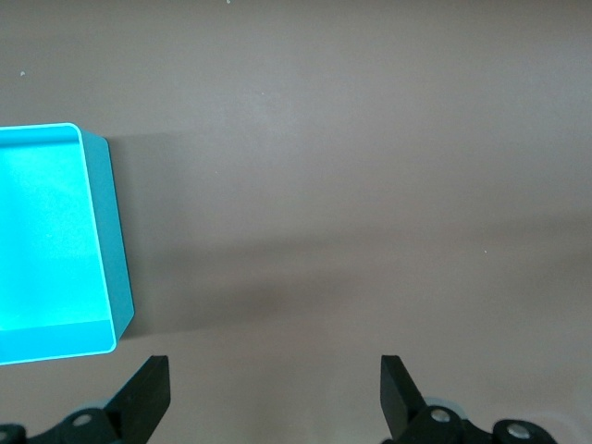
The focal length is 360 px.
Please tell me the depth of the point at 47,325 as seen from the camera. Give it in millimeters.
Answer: The point at 47,325 sits about 601 mm away.
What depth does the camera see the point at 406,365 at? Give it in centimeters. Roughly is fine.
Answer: Looks like 67 cm.
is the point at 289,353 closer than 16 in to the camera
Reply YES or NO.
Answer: NO.
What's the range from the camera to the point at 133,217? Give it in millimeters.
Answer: 583 mm.
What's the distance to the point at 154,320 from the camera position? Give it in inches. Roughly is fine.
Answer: It's 24 in away.
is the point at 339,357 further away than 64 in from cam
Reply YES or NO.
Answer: NO.
